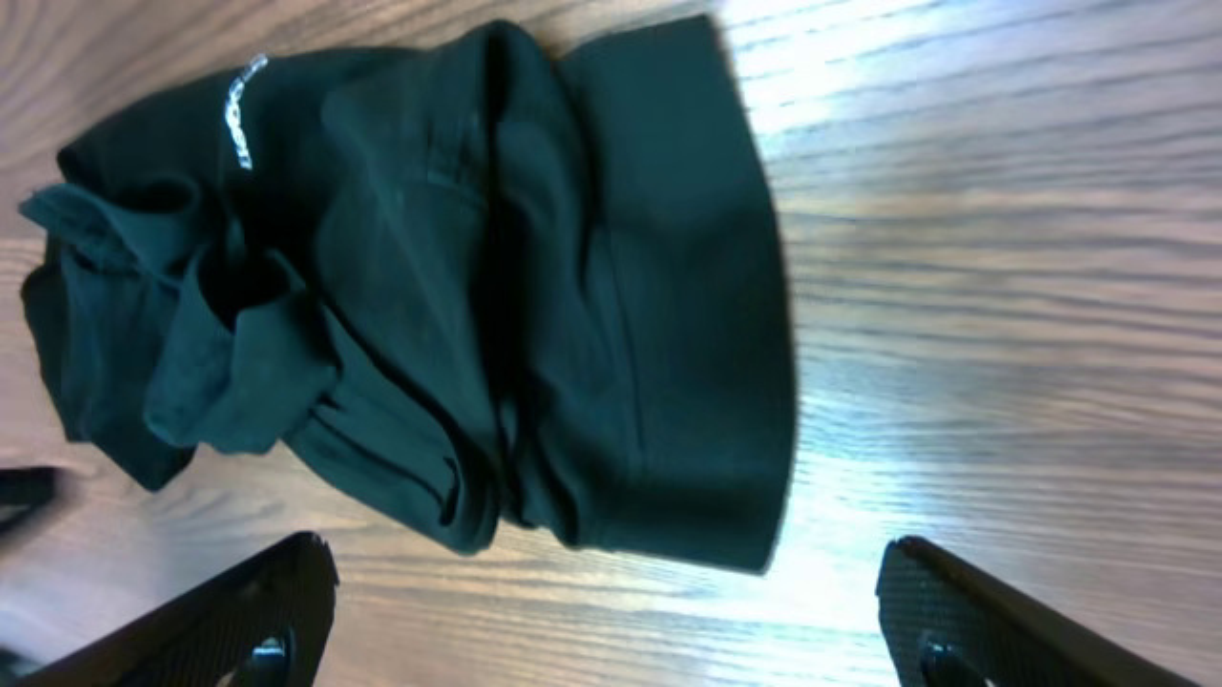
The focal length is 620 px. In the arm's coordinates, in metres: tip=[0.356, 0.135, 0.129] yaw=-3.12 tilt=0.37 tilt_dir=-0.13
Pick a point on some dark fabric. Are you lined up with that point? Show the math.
Dark fabric: at (461, 298)
Going straight down, the gripper lands at: (749, 310)
Gap right in the picture ≈ -0.076 m
Gap up in the picture ≈ 0.012 m
Picture right, in the arm's axes = (cos(yaw), sin(yaw)) = (cos(-3.12), sin(-3.12)) = (-1.000, -0.022)
Picture up, in the arm's axes = (-sin(yaw), cos(yaw)) = (0.022, -1.000)
Move = gap right × picture right + gap up × picture up = -0.076 × (-1.000, -0.022) + 0.012 × (0.022, -1.000) = (0.076, -0.010) m
New position = tip + move = (0.356, 0.135) + (0.076, -0.010) = (0.432, 0.125) m
Length of the move = √(0.076² + (-0.010)²) = 0.077 m
Lined up (within 0.02 m)? 0.077 ≥ 0.02, so no
